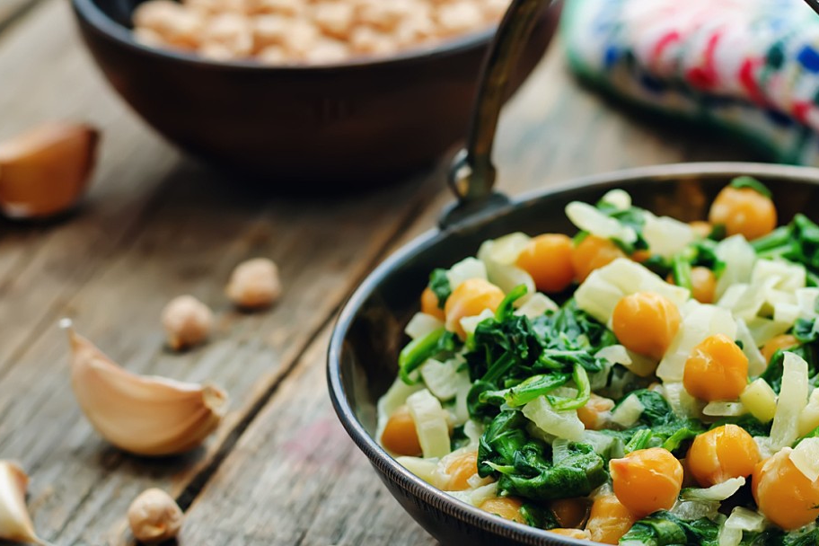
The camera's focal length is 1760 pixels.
From where the camera stands, is the chickpea at (x=788, y=492) or the garlic clove at (x=141, y=403) closer?
The chickpea.

